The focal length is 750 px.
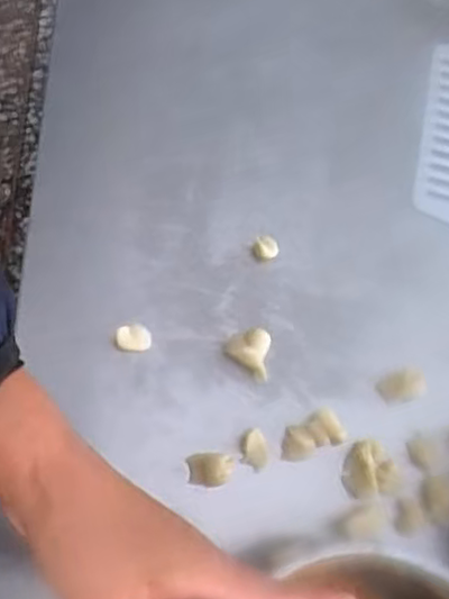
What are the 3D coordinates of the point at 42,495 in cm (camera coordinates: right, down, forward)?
(-7.1, 7.5, 28.4)

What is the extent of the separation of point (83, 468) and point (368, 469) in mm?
274

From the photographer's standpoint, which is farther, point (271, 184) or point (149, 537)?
point (271, 184)

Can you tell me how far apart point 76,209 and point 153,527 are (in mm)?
306

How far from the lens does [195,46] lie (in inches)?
23.90

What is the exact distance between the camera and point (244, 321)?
54.2cm

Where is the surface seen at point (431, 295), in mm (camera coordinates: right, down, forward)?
(153, -4, 573)

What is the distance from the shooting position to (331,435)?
510 millimetres

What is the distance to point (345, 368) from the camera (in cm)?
54.5

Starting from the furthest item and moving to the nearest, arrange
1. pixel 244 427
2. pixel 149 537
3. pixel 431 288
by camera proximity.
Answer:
pixel 431 288 > pixel 244 427 > pixel 149 537

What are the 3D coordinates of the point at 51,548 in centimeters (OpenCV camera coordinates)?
(-6.7, 9.5, 28.2)

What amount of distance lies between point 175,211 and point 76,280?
91mm

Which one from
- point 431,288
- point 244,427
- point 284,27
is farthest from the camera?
point 284,27

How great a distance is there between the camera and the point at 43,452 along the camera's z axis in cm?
28.6

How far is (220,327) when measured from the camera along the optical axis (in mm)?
537

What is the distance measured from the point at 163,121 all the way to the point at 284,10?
15.5 cm

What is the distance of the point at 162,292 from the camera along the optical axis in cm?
53.7

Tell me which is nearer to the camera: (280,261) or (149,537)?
(149,537)

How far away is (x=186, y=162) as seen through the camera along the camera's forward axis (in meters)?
0.573

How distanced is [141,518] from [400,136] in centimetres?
42.2

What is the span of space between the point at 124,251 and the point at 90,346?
0.074 metres

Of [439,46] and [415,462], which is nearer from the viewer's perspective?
[415,462]

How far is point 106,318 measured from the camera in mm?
526
